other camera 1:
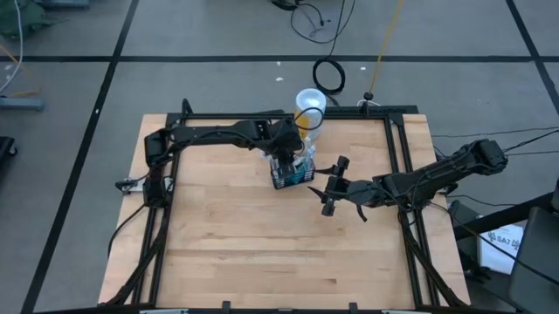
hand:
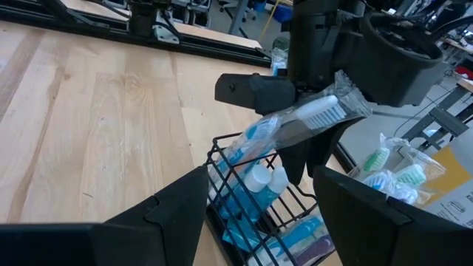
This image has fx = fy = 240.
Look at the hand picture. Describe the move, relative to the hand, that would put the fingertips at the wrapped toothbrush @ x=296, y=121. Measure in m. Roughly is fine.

0.03 metres to the right; 0.00 metres up; 0.07 metres forward.

